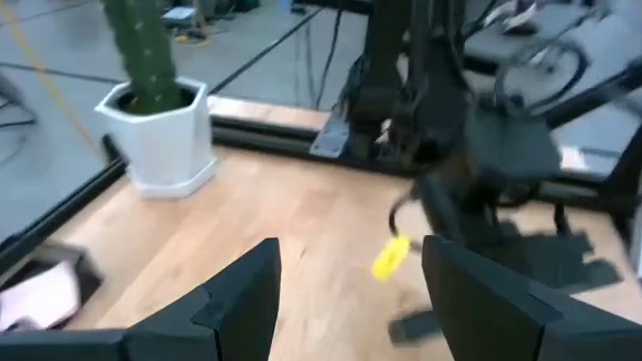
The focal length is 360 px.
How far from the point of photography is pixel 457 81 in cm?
32.5

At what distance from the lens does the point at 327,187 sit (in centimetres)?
55.3

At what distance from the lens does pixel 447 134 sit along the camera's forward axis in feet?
1.042

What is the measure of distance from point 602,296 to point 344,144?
39.2 cm

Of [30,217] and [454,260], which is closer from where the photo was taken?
[454,260]

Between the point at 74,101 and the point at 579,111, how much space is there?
3191mm

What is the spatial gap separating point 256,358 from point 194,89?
50.2 cm

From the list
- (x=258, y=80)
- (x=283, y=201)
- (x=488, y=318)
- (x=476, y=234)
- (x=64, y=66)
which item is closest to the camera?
(x=488, y=318)

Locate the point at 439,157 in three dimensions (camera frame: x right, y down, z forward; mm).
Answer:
(102, -20, 311)

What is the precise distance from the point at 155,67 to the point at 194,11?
4120mm

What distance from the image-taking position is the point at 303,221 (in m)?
0.496

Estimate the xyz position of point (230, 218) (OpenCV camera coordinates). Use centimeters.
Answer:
(-12.7, 5.4, 50.0)

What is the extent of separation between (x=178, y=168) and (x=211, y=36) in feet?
12.619

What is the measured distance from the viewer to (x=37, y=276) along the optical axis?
0.402 m

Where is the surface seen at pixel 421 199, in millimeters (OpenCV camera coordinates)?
(88, 17, 315)

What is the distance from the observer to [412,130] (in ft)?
1.075

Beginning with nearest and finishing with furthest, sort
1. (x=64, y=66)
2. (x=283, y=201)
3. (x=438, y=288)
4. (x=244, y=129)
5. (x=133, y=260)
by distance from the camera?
(x=438, y=288)
(x=133, y=260)
(x=283, y=201)
(x=244, y=129)
(x=64, y=66)

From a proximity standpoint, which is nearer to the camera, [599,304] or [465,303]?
[465,303]

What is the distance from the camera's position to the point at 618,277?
0.895 feet

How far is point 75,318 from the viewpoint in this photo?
379mm

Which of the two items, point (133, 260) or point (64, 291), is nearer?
point (64, 291)

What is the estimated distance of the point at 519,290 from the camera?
69 mm

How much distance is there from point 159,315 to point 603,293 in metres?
0.499
